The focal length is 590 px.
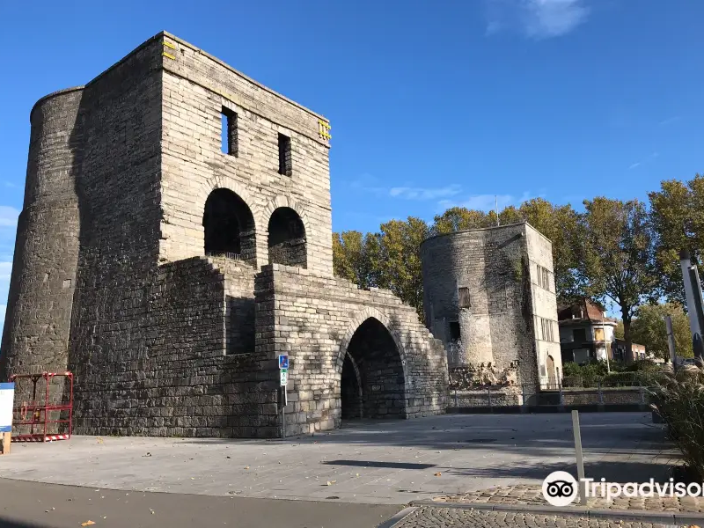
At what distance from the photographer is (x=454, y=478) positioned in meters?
7.35

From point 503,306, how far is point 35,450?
980 inches

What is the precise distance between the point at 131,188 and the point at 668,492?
52.9 ft

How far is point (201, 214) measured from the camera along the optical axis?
59.0 ft

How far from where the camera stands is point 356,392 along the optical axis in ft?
64.7

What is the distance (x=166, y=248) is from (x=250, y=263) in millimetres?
3073

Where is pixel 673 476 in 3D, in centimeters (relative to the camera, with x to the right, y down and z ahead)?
(353, 233, 656)

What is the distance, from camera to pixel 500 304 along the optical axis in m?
32.9

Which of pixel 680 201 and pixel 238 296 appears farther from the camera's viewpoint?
pixel 680 201

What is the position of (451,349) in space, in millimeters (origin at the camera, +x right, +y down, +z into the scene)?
(5537, 4761, 32983)

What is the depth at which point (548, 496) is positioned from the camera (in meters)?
5.70

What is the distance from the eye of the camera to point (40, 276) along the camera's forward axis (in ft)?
64.0

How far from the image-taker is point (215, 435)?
14776 millimetres

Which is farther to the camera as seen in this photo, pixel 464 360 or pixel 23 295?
pixel 464 360

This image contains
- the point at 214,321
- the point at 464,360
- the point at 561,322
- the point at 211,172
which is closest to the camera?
the point at 214,321

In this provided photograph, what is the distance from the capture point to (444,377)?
21.2 m

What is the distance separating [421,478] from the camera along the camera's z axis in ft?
24.6

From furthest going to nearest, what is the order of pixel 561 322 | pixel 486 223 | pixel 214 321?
pixel 561 322 → pixel 486 223 → pixel 214 321

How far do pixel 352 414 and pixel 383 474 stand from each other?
12.0 m

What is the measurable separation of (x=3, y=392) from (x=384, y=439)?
26.3 ft

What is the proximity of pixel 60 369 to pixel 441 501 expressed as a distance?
1603cm

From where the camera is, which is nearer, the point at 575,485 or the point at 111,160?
the point at 575,485

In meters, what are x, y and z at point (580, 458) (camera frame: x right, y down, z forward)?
(2.14, 1.83, 5.59)
